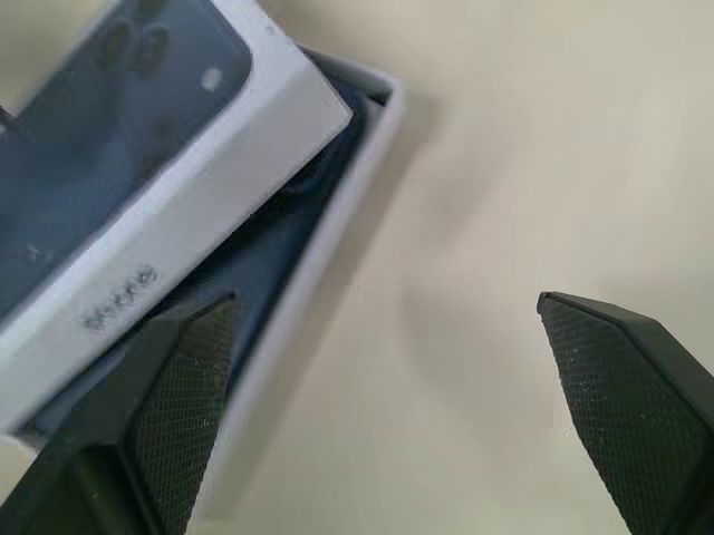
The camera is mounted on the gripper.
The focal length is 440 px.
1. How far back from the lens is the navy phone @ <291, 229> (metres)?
0.149 m
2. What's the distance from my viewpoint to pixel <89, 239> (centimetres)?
13.2 cm
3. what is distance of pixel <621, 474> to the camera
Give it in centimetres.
7.2 cm
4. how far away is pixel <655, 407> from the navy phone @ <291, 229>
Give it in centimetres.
11.2 cm
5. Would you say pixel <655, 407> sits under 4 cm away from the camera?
no
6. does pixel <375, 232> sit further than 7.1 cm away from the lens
yes
